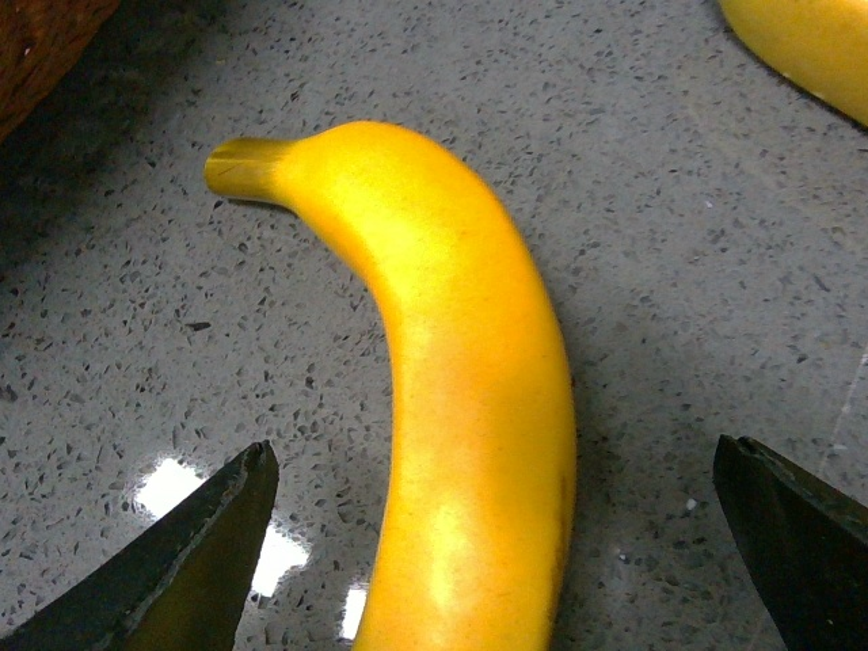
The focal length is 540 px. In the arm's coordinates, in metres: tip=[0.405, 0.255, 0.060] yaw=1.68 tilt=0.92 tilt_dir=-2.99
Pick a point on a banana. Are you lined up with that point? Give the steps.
Banana: at (461, 381)
Going straight down, the gripper lands at: (477, 453)
Offset right in the image ~ -0.003 m
Offset up in the image ~ 0.011 m
Image right, in the arm's axes = (cos(yaw), sin(yaw)) = (cos(1.68), sin(1.68)) = (-0.109, 0.994)
Image up, in the arm's axes = (-sin(yaw), cos(yaw)) = (-0.994, -0.109)
Move = offset right * image right + offset up * image up = -0.003 * (-0.109, 0.994) + 0.011 * (-0.994, -0.109) = (-0.011, -0.004) m
New position = tip + move = (0.405, 0.255) + (-0.011, -0.004) = (0.394, 0.251) m
Length of the move = sqrt((-0.011)**2 + (-0.004)**2) = 0.012 m
Lined up (within 0.02 m)? 0.012 < 0.02, so yes
